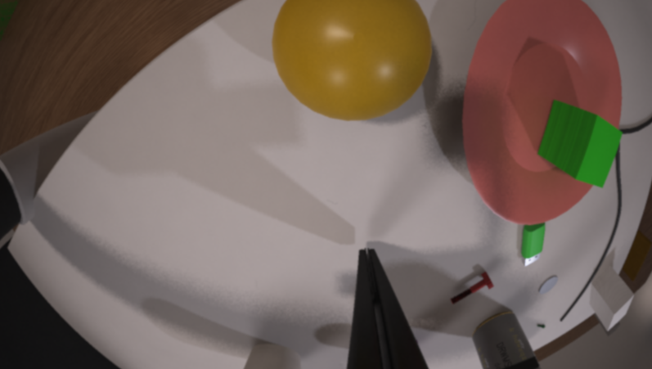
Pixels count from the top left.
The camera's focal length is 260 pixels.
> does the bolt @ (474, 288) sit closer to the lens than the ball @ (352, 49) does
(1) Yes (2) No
2
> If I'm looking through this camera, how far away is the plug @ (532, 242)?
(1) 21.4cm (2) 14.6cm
2
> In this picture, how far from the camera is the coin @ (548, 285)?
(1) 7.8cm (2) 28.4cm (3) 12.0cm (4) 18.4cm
4
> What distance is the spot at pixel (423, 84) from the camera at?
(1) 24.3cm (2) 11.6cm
2
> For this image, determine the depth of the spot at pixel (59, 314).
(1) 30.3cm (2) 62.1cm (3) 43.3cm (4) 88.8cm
1
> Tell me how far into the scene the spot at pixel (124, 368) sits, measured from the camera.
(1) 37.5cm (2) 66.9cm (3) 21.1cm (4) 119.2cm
1
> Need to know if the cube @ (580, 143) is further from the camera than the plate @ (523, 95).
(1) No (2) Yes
1
